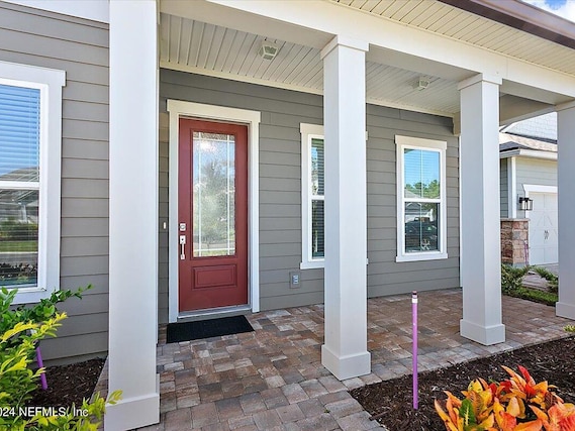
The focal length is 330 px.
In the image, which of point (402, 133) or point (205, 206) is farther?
point (402, 133)

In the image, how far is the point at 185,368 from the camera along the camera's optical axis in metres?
2.69

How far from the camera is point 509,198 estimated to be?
7.22m

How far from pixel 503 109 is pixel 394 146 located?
1.55 m

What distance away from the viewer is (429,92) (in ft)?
14.6

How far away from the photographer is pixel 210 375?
101 inches

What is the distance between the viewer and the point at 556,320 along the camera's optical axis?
3.77m

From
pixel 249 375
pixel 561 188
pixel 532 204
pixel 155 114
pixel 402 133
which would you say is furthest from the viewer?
pixel 532 204

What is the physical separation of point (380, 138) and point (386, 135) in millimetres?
125

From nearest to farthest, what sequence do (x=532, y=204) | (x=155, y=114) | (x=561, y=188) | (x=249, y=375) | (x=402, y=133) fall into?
(x=155, y=114) < (x=249, y=375) < (x=561, y=188) < (x=402, y=133) < (x=532, y=204)

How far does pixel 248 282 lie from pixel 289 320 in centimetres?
75

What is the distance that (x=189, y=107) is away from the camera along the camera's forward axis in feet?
12.5

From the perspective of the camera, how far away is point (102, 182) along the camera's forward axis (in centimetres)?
287

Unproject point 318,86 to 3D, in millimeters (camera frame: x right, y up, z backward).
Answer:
(410, 1678, -4264)

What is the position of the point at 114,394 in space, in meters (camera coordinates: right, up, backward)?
(-0.72, -0.75, -1.40)

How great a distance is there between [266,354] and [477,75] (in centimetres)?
330

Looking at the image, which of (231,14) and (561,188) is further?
(561,188)

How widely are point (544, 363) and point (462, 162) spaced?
1948 mm

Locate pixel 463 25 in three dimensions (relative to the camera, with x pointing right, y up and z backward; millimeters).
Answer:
(1495, 1613, -2739)

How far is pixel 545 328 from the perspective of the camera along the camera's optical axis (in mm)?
3504

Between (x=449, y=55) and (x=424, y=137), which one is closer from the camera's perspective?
(x=449, y=55)

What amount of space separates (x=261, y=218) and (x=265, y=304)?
42.6 inches

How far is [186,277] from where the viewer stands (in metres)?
3.92
